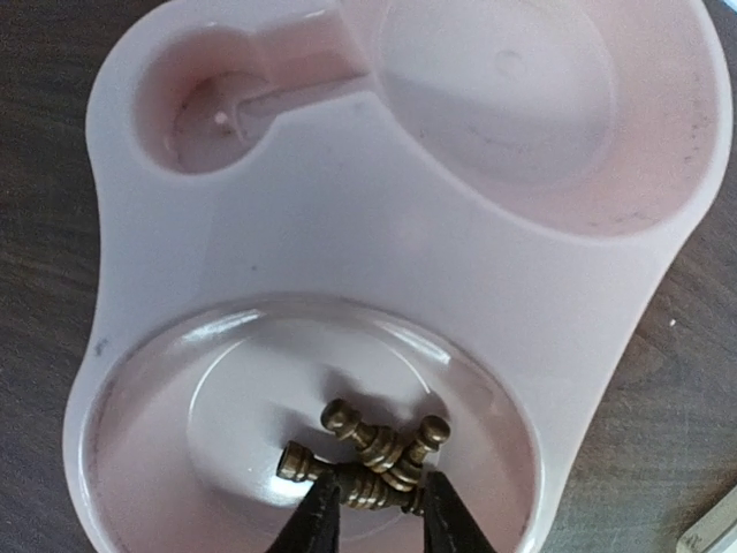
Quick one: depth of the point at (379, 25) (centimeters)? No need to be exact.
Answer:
Roughly 11 centimeters.
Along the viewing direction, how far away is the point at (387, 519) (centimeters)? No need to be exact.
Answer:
I'd estimate 13 centimeters.
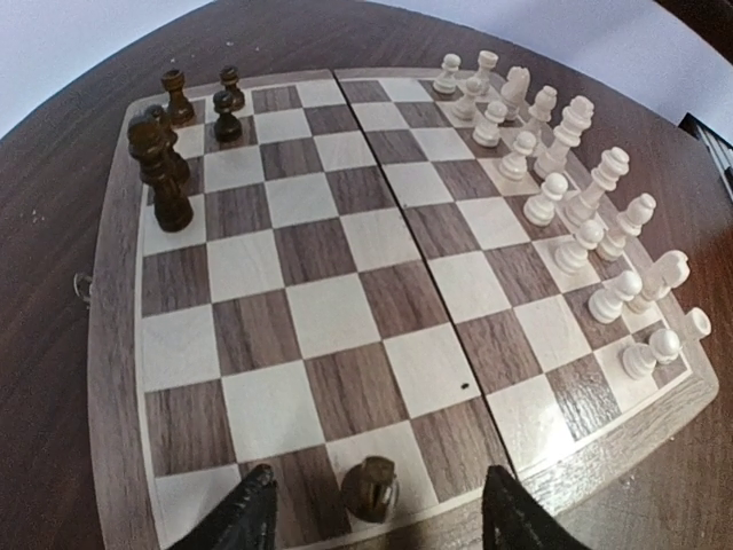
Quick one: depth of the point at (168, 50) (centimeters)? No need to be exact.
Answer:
Roughly 30 centimeters.
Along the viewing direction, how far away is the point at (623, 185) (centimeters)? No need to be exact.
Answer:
I'd estimate 27 centimeters.
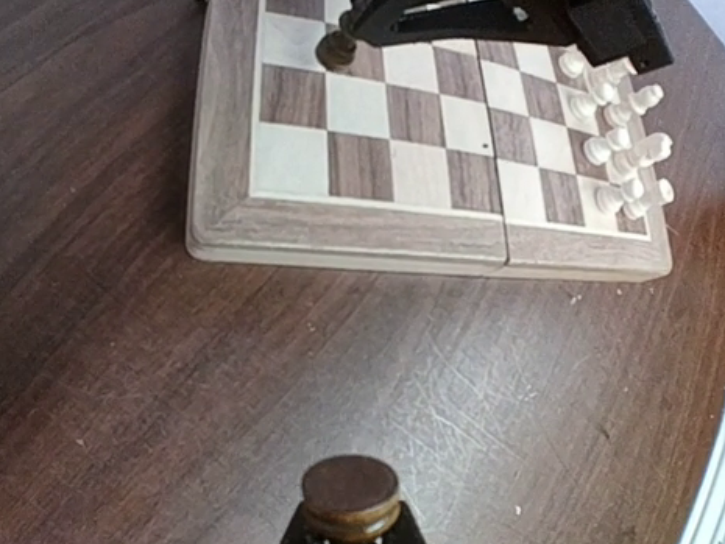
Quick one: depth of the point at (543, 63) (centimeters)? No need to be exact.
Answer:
Roughly 29 centimeters.
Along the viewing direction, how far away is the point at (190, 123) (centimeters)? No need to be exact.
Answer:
I'd estimate 22 centimeters.
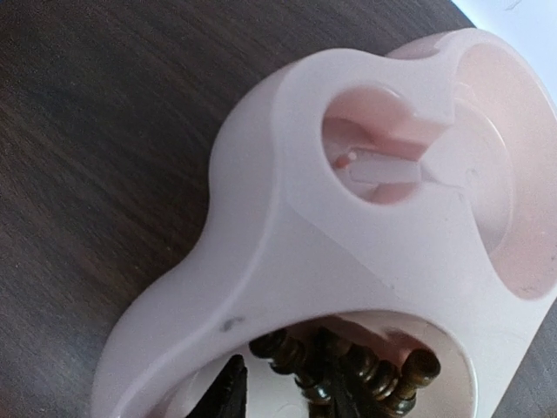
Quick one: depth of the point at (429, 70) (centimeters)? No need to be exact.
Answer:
Roughly 8 centimeters.
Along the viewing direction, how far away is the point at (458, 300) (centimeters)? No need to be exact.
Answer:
I'd estimate 8 centimeters.
